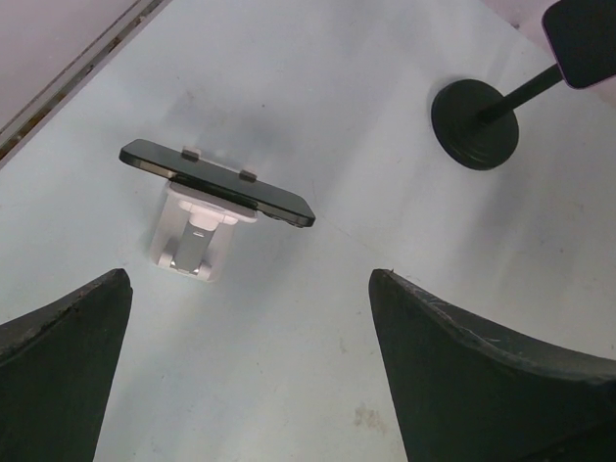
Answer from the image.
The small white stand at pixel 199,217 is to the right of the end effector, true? No
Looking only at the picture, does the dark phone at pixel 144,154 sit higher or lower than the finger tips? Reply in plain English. The dark phone at pixel 144,154 is higher in the picture.
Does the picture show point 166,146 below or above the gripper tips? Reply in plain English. Point 166,146 appears above the gripper tips in the picture.
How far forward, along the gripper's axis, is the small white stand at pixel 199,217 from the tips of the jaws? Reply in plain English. Close to 0.116 meters.
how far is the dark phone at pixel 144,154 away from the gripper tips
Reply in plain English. 0.177 meters away.
